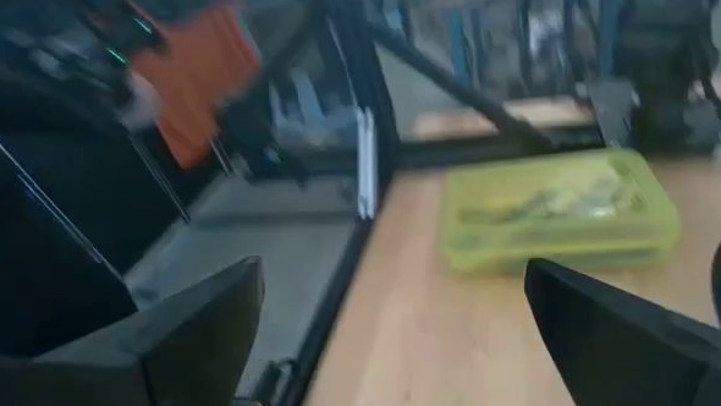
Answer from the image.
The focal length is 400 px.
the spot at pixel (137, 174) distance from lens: 208 centimetres
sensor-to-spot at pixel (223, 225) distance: 217 centimetres
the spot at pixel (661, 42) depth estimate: 43 centimetres
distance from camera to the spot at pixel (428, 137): 65 centimetres
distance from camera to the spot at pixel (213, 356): 8 centimetres
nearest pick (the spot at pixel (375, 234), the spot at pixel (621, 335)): The spot at pixel (621, 335)
